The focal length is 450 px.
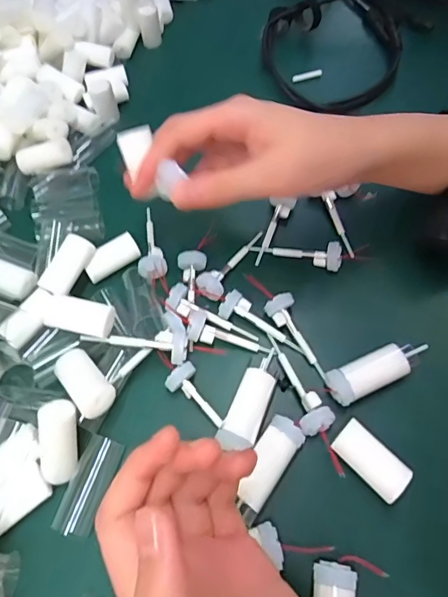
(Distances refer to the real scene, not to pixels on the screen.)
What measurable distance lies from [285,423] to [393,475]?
2.45 inches

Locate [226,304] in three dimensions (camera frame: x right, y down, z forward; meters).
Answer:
(0.001, 0.002, 0.312)

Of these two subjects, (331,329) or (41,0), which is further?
(41,0)

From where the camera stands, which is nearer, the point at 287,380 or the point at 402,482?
the point at 402,482

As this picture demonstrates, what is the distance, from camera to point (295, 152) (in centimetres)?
23.9

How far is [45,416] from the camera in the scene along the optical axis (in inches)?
10.45

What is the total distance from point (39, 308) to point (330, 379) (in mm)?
189

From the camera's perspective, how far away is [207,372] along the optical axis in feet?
0.993

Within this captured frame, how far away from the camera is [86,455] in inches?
11.17

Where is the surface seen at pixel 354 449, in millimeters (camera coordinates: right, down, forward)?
(73, 82, 276)

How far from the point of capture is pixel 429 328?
0.348 metres

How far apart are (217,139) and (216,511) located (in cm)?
19.1

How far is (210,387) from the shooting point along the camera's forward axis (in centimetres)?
29.9

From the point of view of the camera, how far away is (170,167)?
0.821 feet

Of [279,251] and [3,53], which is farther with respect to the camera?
[3,53]

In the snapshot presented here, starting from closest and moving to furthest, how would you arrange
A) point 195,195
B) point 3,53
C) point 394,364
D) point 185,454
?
1. point 185,454
2. point 195,195
3. point 394,364
4. point 3,53

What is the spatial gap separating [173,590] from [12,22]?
0.452m

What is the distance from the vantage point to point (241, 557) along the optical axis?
0.223m

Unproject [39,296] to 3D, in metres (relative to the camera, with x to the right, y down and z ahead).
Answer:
(-0.120, -0.003, 0.296)

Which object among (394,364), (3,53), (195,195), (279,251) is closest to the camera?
(195,195)

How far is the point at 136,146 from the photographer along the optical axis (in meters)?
0.262

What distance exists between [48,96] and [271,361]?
0.950 ft

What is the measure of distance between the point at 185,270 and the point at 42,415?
0.129m
